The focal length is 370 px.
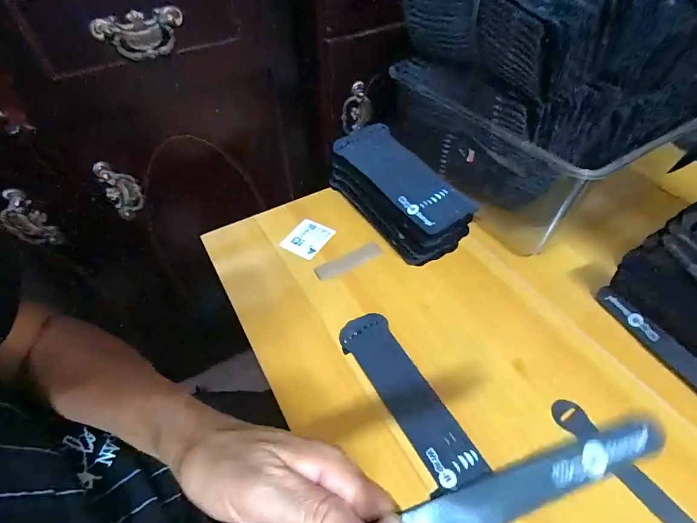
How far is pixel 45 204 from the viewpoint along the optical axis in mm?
472

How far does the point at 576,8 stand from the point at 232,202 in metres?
0.482

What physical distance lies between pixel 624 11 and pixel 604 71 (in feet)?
0.166

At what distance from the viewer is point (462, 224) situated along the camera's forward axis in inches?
16.67

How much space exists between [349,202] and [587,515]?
411 millimetres

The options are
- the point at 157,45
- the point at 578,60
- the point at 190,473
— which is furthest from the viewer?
the point at 157,45

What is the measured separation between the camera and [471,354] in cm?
37.4

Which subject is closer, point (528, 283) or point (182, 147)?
point (528, 283)

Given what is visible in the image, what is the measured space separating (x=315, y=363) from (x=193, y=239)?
32.7cm

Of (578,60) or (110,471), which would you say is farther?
(578,60)

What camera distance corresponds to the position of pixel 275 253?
0.476 m

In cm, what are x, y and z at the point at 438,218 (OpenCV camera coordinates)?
(10.0, -4.8, 41.3)

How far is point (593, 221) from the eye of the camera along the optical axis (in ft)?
1.628

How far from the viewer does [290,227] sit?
49.9 cm

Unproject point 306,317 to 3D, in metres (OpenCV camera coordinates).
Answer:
(-0.047, 0.061, 0.412)

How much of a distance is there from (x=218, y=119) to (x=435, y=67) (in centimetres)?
29.2

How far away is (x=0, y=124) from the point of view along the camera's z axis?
399 millimetres

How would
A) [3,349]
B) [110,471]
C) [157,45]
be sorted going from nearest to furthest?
[3,349], [110,471], [157,45]

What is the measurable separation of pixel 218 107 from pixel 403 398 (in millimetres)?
427

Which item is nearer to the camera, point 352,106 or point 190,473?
point 190,473

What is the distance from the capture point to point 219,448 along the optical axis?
18.2cm

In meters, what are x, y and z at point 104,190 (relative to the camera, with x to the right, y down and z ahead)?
(-0.327, -0.095, 0.498)

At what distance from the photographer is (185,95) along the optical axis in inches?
17.98
